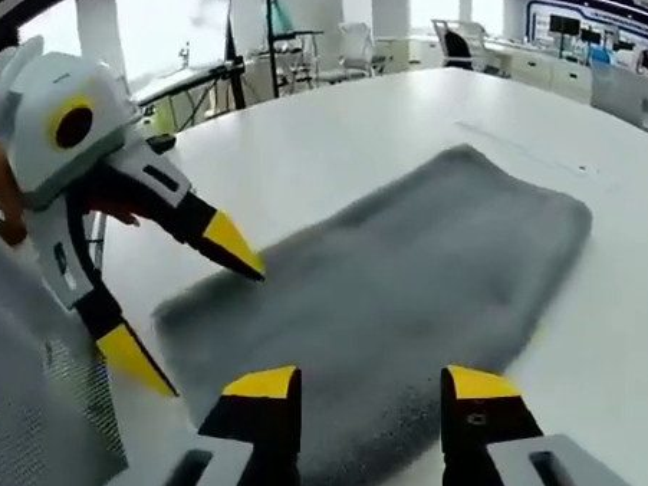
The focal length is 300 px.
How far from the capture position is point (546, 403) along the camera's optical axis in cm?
12.3

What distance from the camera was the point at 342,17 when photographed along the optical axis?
3.822m

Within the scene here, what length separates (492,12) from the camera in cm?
423.0

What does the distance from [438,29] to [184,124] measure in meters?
2.242

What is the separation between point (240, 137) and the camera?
0.513 m

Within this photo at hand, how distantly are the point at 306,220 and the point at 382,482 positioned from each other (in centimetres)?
22.6

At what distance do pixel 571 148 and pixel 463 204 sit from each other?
12.11 inches

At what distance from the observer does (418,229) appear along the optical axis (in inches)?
9.93

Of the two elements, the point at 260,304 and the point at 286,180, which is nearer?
the point at 260,304

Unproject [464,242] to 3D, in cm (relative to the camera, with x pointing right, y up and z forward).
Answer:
(11.5, 0.0, 23.2)

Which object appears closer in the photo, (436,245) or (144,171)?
(144,171)

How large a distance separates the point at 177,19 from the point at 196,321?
4855 millimetres

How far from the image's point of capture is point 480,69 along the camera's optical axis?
203.1cm

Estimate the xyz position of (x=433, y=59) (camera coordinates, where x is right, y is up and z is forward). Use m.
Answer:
(1.151, 2.038, 2.764)

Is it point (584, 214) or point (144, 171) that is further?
point (584, 214)

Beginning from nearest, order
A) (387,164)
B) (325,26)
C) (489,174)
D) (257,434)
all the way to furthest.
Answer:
1. (257,434)
2. (489,174)
3. (387,164)
4. (325,26)

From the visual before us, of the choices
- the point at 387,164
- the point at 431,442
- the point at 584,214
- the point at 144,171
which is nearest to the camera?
the point at 431,442

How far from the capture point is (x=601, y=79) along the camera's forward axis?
1.197m

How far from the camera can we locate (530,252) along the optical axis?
211 millimetres

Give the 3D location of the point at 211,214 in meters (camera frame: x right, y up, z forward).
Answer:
(-0.069, 0.017, 0.178)

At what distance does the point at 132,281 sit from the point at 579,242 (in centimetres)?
43.0

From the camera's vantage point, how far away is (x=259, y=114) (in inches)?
24.50

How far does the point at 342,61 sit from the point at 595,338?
343.0 cm
